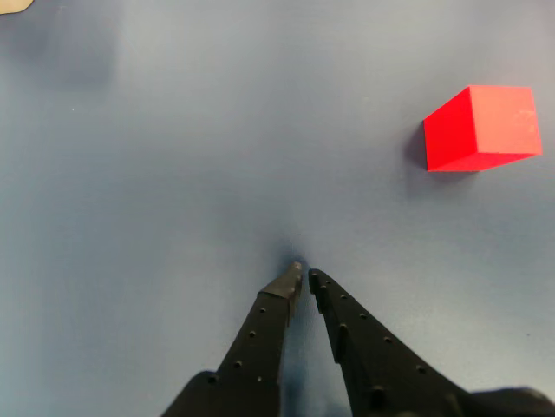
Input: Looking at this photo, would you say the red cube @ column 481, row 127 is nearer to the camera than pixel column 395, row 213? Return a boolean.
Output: True
